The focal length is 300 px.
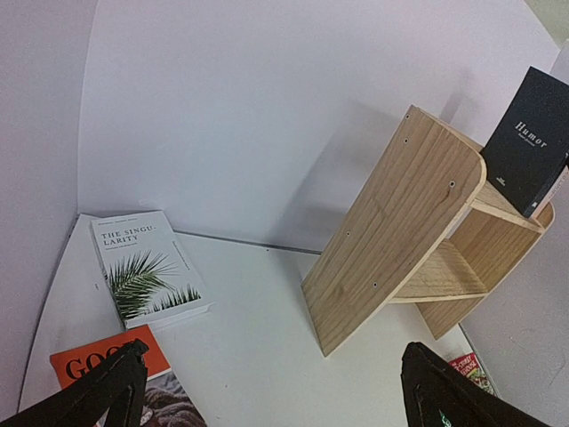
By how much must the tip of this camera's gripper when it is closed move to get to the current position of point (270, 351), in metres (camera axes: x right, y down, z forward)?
(-0.011, 0.225, 0.452)

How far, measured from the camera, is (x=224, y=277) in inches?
25.60

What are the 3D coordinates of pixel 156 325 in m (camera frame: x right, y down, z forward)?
(-0.217, 0.211, 0.494)

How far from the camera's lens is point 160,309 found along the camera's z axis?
483 mm

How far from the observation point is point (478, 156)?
0.336m

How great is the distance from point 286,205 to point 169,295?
1.195 ft

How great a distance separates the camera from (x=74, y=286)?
0.476 metres

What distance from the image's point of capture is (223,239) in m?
0.756

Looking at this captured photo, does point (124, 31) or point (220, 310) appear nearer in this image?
point (124, 31)

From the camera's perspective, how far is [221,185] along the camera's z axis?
67.8 cm

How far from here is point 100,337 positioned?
1.400ft

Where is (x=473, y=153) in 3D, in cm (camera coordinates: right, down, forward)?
(26.5, -7.4, 34.5)

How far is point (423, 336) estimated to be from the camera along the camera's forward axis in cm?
71.8

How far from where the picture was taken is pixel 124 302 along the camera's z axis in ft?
1.523

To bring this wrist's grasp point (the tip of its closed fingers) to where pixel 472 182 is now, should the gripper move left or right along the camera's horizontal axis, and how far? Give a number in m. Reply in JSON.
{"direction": "right", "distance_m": 0.259}

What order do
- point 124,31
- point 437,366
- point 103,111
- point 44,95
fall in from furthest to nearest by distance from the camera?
point 103,111 → point 124,31 → point 44,95 → point 437,366

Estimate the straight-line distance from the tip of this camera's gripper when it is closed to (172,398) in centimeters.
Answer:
38.7

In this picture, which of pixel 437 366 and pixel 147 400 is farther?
pixel 147 400

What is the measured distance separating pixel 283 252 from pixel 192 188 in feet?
0.963

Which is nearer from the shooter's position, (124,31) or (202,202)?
(124,31)

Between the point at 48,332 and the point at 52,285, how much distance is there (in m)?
0.102

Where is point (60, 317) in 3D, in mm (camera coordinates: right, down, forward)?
(-380, 191, 417)

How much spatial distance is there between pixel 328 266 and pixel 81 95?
2.014ft

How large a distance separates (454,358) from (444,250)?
0.317 meters

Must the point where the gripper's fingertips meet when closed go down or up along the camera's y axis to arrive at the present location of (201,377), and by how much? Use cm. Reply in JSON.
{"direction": "down", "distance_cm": 23.4}

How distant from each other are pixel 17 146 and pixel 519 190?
817mm

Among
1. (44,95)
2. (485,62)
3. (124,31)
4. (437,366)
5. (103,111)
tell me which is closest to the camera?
(437,366)
